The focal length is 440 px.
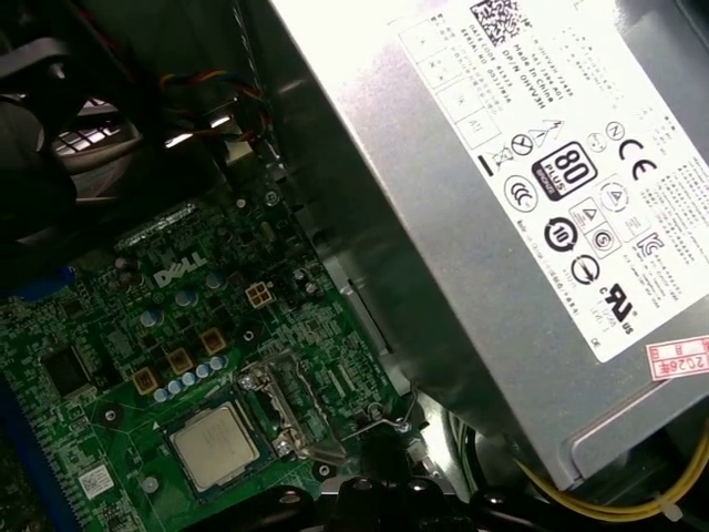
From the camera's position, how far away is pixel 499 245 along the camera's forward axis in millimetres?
85

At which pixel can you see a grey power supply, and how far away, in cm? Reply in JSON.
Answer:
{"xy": [522, 188], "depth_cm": 8.6}

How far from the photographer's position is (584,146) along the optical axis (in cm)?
8.8

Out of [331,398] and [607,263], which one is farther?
[331,398]

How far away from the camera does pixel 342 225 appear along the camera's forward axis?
0.16 metres

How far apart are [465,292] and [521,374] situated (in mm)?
19

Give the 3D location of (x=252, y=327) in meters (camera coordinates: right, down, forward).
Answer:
(-0.051, 0.028, 0.219)

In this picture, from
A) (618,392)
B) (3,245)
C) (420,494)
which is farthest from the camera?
(3,245)

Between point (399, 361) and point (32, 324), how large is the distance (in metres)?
0.18

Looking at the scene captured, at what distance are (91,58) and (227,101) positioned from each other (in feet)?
0.31

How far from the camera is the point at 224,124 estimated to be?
19.5 centimetres

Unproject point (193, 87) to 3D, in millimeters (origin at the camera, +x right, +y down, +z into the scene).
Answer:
(-62, -71, 167)

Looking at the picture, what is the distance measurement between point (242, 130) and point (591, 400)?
17.6 cm

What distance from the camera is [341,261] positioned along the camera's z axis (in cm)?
22.5

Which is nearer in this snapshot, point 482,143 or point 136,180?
point 482,143

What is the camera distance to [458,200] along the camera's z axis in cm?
8.5

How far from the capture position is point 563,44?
90 mm

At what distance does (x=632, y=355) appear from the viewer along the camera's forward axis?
0.08 metres
